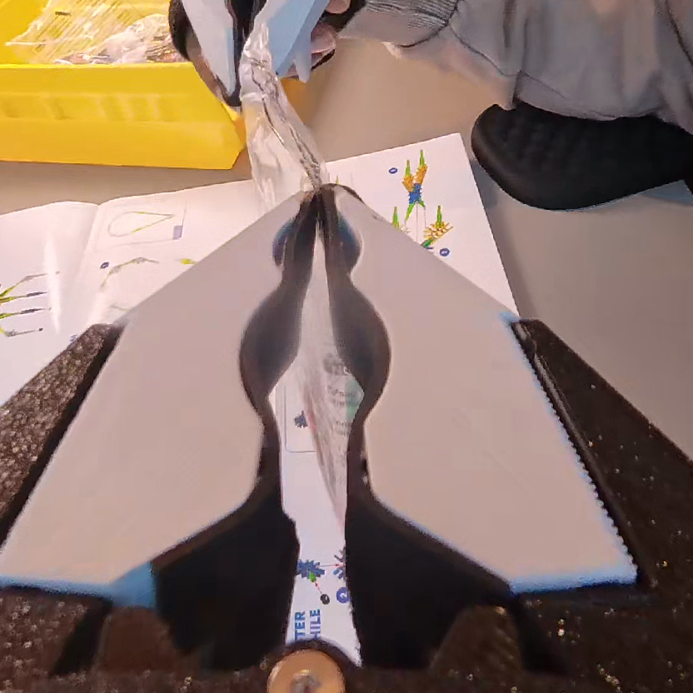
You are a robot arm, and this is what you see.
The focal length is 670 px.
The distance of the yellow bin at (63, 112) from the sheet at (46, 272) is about 0.133 m.
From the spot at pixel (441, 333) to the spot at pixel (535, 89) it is 0.366 m.
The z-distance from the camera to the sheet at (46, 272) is 0.473 m.
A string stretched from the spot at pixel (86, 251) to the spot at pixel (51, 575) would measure 0.455 m.
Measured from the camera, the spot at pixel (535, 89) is 0.408 m away.
